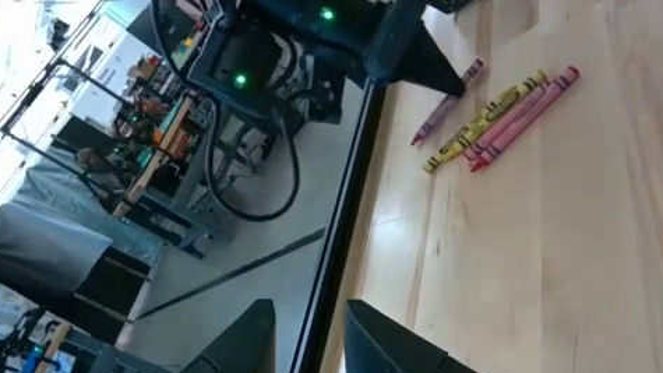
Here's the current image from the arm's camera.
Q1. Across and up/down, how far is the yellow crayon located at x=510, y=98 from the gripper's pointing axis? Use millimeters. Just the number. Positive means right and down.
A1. [+172, -43]

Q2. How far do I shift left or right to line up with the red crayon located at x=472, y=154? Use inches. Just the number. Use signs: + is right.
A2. +5.7

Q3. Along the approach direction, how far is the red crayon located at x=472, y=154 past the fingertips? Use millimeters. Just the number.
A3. 257

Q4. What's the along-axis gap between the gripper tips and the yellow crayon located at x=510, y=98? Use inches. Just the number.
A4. 10.5

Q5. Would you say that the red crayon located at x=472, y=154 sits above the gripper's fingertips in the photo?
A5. yes

